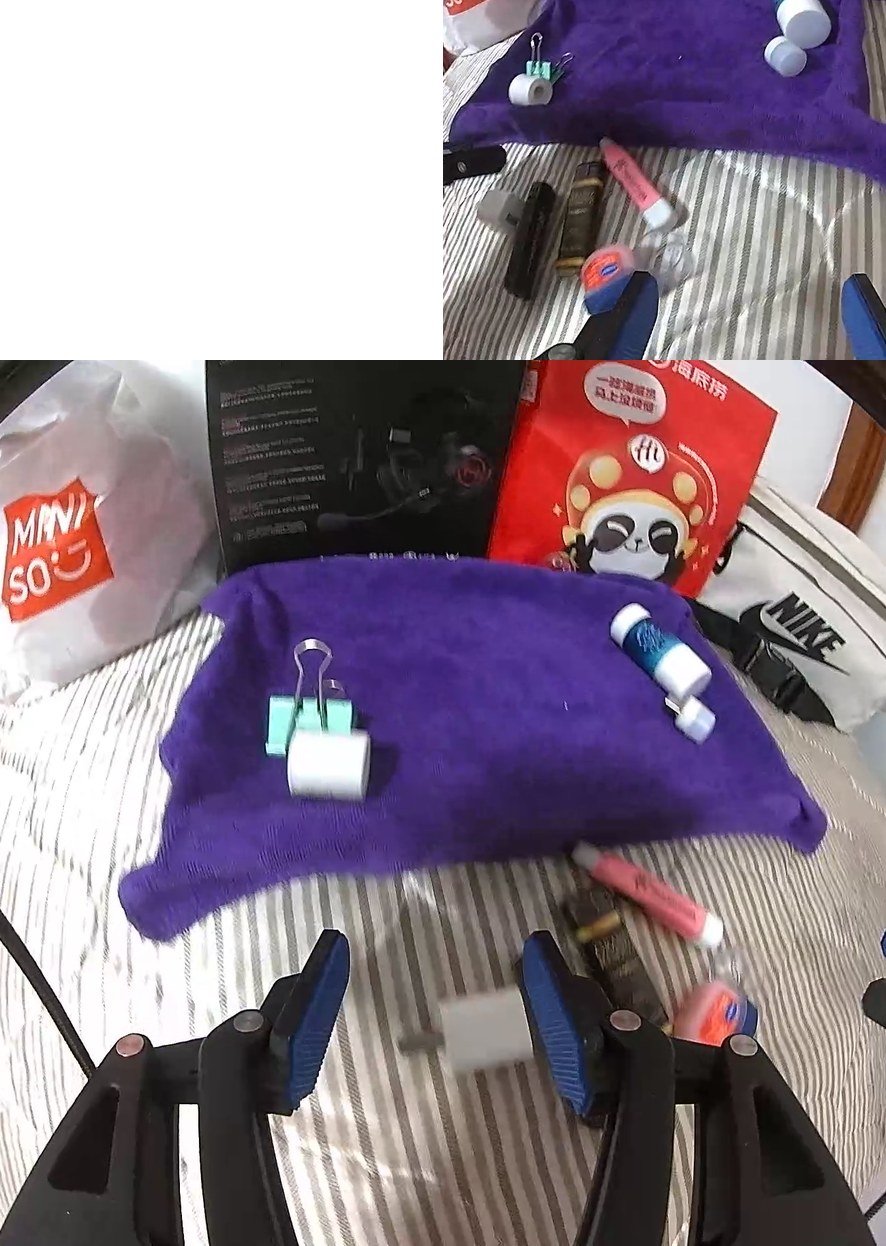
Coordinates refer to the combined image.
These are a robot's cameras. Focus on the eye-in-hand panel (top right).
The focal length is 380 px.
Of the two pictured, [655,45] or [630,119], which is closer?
[630,119]

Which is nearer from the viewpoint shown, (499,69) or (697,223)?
(697,223)

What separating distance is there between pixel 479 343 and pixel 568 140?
160 millimetres

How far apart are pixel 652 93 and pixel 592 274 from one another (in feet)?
0.487

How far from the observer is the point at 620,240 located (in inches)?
8.86

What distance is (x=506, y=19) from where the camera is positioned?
1.496 ft

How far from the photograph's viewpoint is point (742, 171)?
22.2cm

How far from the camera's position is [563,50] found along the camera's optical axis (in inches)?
15.21

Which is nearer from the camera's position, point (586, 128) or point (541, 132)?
point (586, 128)

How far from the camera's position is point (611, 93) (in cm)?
30.6

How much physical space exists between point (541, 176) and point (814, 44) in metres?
0.229

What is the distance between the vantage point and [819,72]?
24.1 centimetres

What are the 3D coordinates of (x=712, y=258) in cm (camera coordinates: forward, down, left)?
(19.7, 4.2, -2.5)

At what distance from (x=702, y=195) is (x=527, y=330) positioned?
0.449 ft

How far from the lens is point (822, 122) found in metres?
0.178

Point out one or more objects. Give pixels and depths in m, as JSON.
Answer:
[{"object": "small orange-and-blue tin", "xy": [607, 272], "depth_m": 0.193}, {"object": "purple towel", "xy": [680, 71], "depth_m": 0.292}, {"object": "grey-white charger plug", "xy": [499, 210], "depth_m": 0.244}, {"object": "white cap", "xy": [661, 216], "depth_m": 0.212}, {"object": "dark gold-printed tube", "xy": [581, 221], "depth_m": 0.232}]

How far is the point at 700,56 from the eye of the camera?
11.60 inches

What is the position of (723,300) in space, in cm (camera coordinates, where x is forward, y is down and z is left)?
(18.2, 6.0, -2.8)
